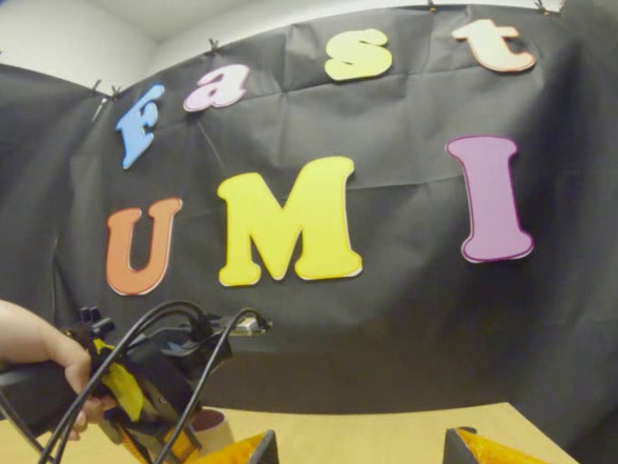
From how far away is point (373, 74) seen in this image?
84.3cm

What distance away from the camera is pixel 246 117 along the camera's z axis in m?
0.95

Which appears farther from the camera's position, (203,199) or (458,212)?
(203,199)

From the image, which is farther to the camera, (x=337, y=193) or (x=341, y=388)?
(x=337, y=193)

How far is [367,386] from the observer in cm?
63.1

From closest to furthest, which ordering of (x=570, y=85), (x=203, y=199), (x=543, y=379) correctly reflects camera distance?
(x=543, y=379)
(x=570, y=85)
(x=203, y=199)

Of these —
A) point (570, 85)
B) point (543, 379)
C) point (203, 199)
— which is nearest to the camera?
point (543, 379)

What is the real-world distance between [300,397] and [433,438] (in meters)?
0.32

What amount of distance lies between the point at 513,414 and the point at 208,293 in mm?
754

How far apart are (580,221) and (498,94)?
0.39 metres

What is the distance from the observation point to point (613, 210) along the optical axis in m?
0.50

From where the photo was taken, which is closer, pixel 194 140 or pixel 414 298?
pixel 414 298

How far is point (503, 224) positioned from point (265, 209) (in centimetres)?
53.6

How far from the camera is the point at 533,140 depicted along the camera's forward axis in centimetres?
59.9

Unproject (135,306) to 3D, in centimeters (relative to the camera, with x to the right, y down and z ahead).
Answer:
(-50.6, 21.6, 86.0)

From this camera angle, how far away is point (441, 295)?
611 millimetres

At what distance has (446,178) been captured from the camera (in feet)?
2.18

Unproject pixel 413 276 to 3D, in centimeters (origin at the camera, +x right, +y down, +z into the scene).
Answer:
(20.4, 9.6, 63.6)

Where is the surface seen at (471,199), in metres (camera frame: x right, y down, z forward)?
(0.320, -0.084, 0.623)

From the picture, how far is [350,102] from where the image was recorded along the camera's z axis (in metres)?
0.84

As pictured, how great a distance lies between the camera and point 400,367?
618 mm

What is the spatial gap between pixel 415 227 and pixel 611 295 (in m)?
0.45

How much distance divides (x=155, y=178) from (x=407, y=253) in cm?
81.9
